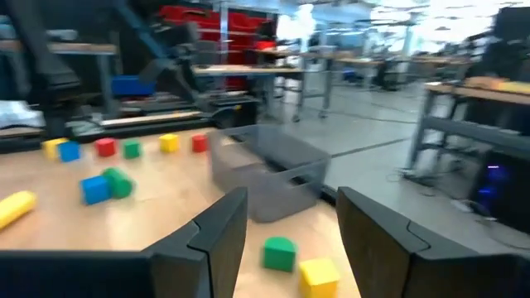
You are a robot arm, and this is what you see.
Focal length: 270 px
Counting pixel rows from the top of the image, which of the blue cube near 94,185 or the green block near 278,257 has the higher row index? Answer: the green block
Panning a tight window horizontally from the blue cube near 94,185 toward the green block near 278,257: is that a pan to the left or right? Answer: right
If you swept your gaze across the photo from one side edge to the other, which edge, right or left, should you start from to reach the blue cube near 94,185 as late as possible? Answer: right
